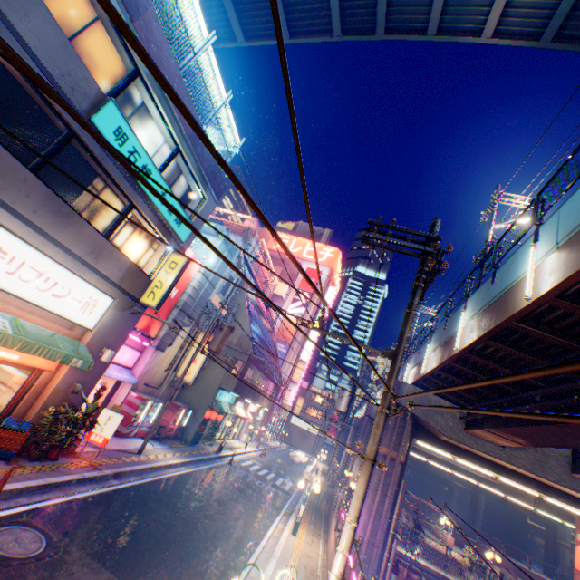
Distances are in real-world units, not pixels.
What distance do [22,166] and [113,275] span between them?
4.09m

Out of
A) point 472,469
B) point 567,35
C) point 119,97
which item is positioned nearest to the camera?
point 119,97

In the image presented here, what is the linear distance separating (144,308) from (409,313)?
10.4 meters

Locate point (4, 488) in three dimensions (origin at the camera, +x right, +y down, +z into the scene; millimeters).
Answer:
(-6937, 4842, 7059)

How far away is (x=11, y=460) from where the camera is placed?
8305 millimetres

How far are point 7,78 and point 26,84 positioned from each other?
327 mm

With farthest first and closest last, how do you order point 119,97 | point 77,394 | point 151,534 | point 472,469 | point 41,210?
point 472,469
point 77,394
point 119,97
point 151,534
point 41,210

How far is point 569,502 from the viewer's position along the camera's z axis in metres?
16.5

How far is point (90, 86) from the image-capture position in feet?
25.4

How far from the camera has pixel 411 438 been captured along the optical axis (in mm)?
18812

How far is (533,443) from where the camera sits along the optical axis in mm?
13898

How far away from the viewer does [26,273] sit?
7.83 metres

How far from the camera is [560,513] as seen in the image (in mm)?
26750

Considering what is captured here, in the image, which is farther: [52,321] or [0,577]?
[52,321]

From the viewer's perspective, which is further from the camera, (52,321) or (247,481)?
(247,481)

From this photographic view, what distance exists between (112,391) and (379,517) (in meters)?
16.4

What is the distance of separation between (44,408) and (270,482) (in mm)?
16603

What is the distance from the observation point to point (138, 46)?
1.09m

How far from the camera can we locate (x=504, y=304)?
361 inches

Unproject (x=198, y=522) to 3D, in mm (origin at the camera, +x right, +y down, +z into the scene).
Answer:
(-3281, 8291, 10344)

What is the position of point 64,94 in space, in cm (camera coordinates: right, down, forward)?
(-565, -490, 728)

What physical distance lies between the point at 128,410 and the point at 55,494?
729cm

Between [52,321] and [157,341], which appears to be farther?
[157,341]
